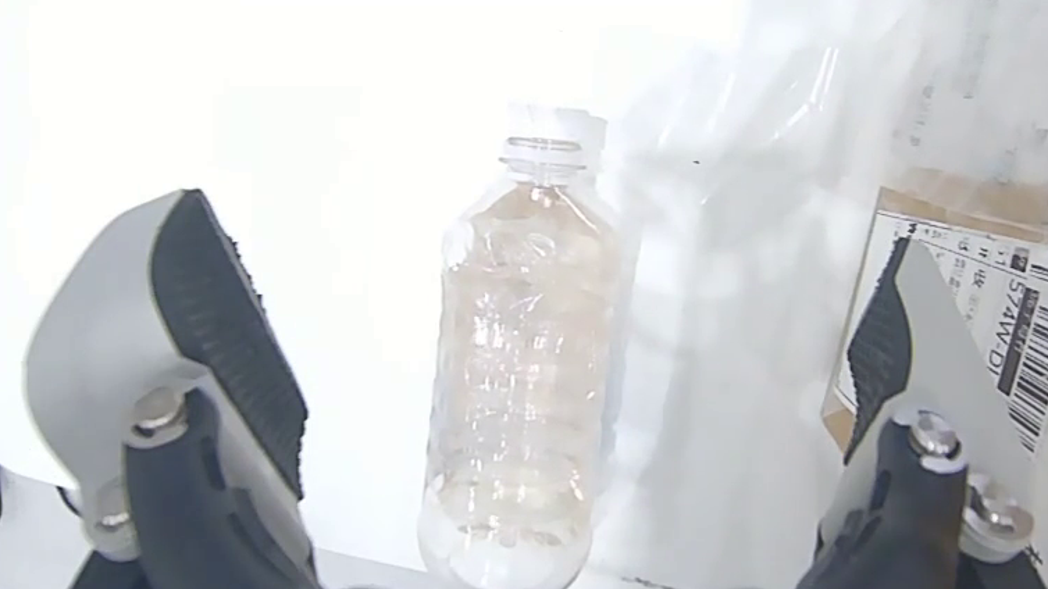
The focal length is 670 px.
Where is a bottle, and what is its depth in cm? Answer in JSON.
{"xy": [533, 264], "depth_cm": 25.7}
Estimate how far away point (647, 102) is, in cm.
26.8
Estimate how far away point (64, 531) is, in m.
1.03
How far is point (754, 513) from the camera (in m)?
0.29
